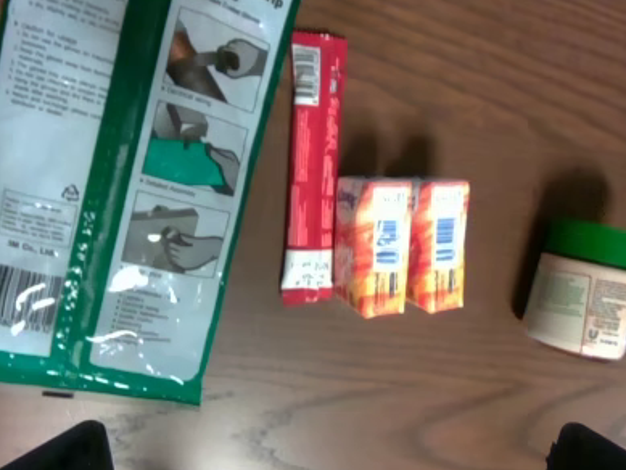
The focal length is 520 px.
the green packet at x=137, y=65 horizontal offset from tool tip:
left: 94 mm
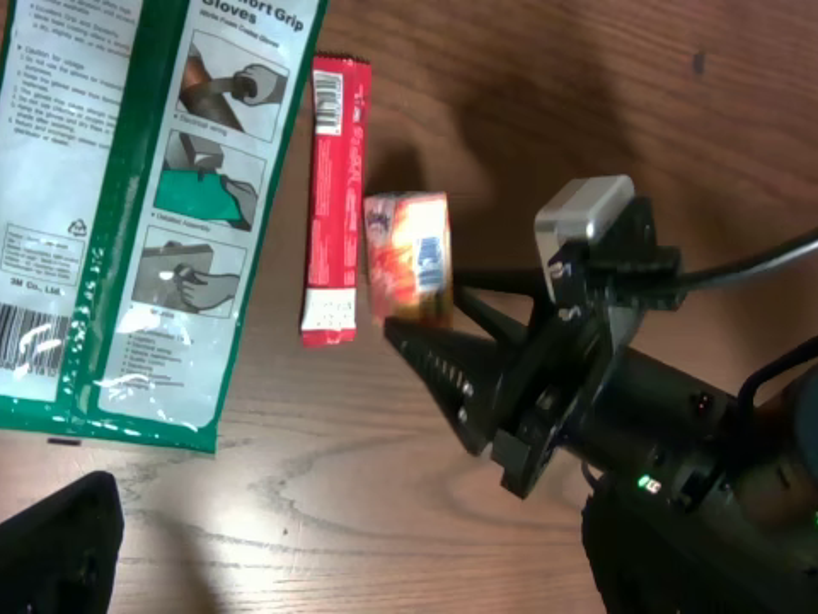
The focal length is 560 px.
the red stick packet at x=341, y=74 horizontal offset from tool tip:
left: 4 mm
